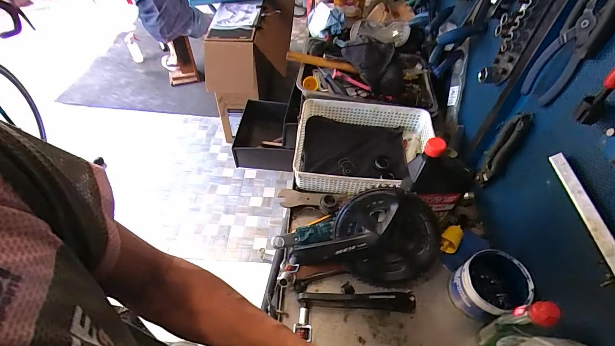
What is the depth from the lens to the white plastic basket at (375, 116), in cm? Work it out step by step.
Edges: (296, 135), (435, 135)
True size parallel to the image plane ~ 34.6 cm
Apparent size = 435 - 296 = 139 px
Focal length ~ 310 px
Depth = focal length * true size / apparent size = 310 * 34.6 / 139 = 77.2 cm
